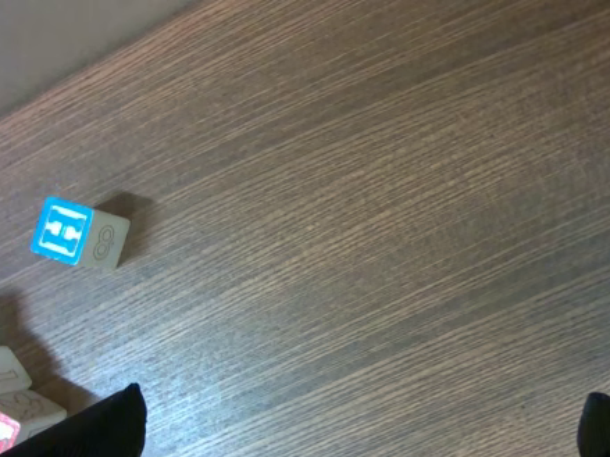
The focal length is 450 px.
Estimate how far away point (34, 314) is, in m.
0.260
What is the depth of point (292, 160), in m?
0.247
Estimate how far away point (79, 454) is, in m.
0.073
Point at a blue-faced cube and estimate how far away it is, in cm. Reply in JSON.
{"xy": [81, 234], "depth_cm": 22.8}
